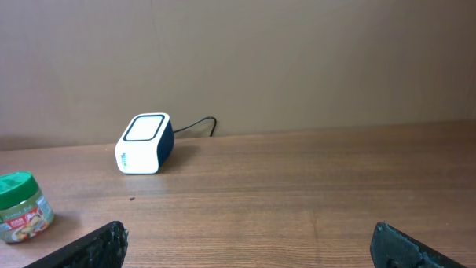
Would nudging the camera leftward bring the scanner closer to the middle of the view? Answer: yes
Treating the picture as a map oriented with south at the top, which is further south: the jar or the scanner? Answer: the scanner
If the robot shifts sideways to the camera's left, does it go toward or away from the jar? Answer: toward
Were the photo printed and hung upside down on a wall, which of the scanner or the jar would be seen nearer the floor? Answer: the scanner
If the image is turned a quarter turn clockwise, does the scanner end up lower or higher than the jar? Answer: lower
